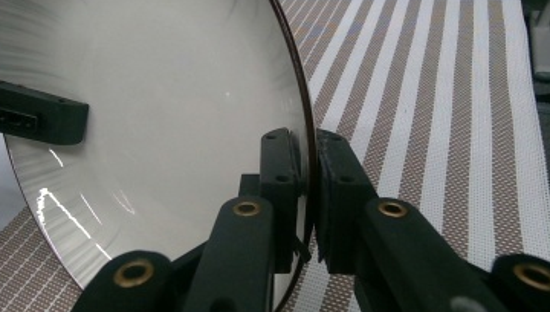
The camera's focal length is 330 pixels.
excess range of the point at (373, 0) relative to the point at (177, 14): 7.9 inches
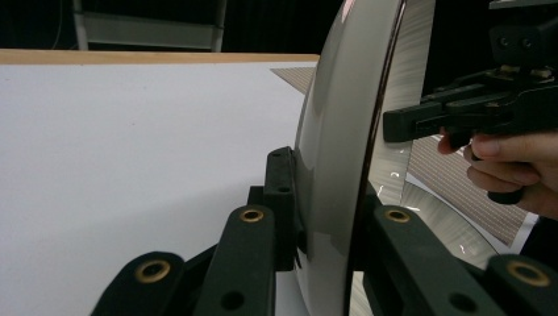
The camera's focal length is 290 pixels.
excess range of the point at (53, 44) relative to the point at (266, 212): 51.7 inches
